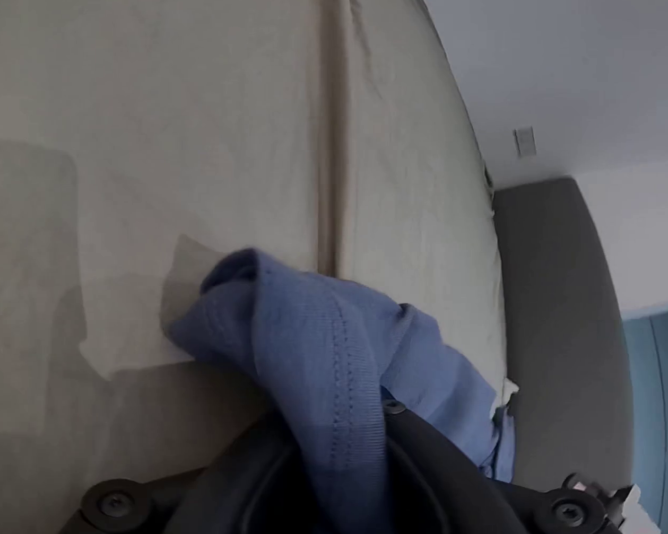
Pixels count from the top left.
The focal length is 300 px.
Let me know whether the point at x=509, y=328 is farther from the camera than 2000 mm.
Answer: Nope.
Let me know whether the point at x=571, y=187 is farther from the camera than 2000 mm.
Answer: Nope.
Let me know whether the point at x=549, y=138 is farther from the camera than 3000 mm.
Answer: Nope.
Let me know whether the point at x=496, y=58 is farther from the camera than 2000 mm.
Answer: Nope.
